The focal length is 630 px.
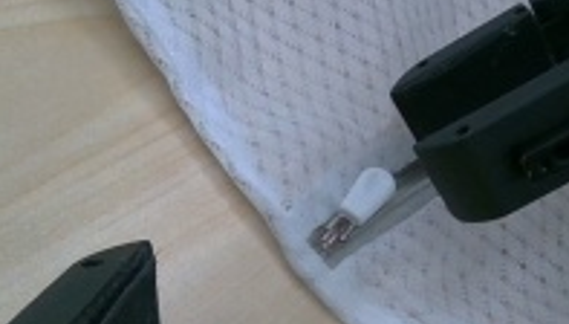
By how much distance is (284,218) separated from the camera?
16.4cm

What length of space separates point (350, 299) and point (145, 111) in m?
0.07

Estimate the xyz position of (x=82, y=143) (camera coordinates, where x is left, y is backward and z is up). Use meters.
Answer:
(0.049, -0.157, 0.004)

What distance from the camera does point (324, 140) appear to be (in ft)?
0.60

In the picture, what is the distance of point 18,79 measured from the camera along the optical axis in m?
0.16

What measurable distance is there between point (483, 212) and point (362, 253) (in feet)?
0.13

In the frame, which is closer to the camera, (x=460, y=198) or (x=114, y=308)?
(x=114, y=308)

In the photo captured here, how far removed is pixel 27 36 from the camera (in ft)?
0.55

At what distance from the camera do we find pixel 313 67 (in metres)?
0.19

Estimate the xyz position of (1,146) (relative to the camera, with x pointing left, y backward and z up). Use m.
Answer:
(0.065, -0.150, 0.003)

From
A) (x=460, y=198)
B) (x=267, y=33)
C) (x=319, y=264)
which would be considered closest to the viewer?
(x=460, y=198)

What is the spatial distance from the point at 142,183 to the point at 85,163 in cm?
1.4

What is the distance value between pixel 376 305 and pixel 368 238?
19 millimetres

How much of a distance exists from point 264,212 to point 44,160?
0.177 feet

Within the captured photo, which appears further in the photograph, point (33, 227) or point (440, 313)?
point (440, 313)

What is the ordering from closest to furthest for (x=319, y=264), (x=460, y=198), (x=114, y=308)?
1. (x=114, y=308)
2. (x=460, y=198)
3. (x=319, y=264)

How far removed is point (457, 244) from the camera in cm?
17.8

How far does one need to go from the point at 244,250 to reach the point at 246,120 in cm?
3.9

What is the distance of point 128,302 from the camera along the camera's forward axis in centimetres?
7.9

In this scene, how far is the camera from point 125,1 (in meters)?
0.17

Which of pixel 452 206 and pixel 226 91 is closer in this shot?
pixel 452 206

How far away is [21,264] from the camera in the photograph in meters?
0.14

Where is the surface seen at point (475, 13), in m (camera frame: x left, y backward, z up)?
(-0.067, -0.222, 0.051)
